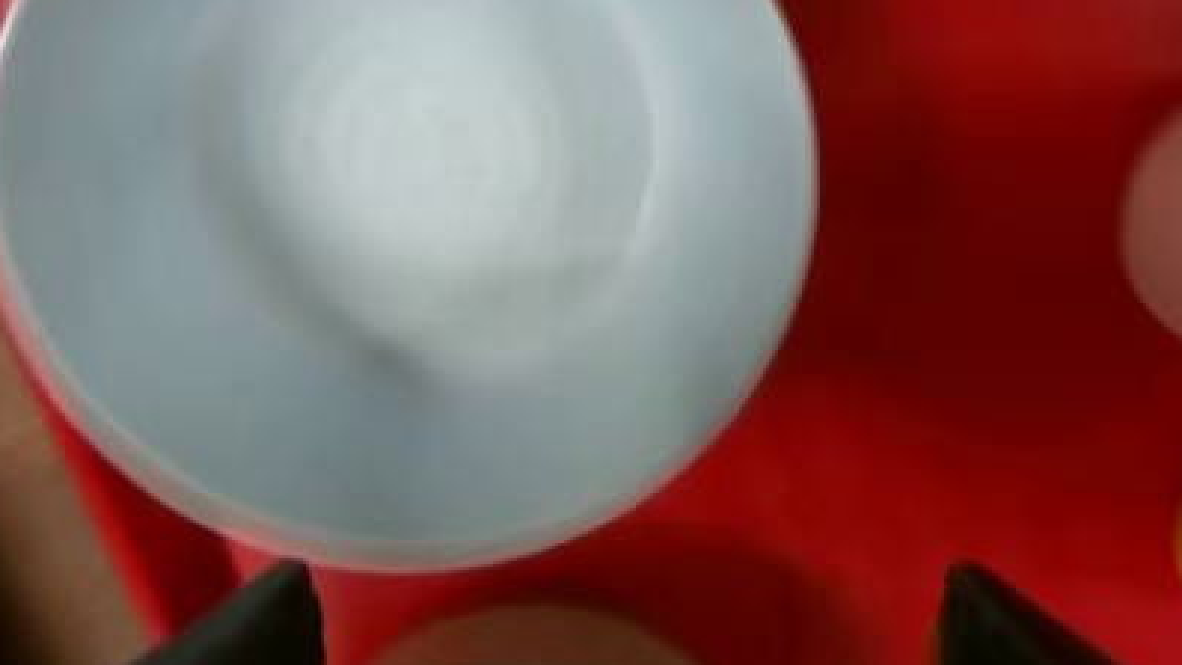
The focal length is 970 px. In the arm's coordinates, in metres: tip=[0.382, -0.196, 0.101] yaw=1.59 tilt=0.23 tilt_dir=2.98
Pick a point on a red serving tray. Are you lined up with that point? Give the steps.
Red serving tray: pixel (981, 420)
Spot straight below the gripper: (612, 342)
Gap right in the image ≈ 0.081 m
Gap up in the image ≈ -0.024 m
Image right, in the arm's axes = (cos(yaw), sin(yaw)) = (cos(1.59), sin(1.59)) = (-0.019, 1.000)
Image up, in the arm's axes = (-sin(yaw), cos(yaw)) = (-1.000, -0.019)
Move = gap right * image right + gap up * image up = 0.081 * (-0.019, 1.000) + (-0.024) * (-1.000, -0.019) = (0.022, 0.081) m
New position = tip + move = (0.382, -0.196) + (0.022, 0.081) = (0.404, -0.115) m
Distance to move = sqrt(0.022^2 + 0.081^2) = 0.084 m
Lined up (within 0.02 m)? 0.084 >= 0.02, so no
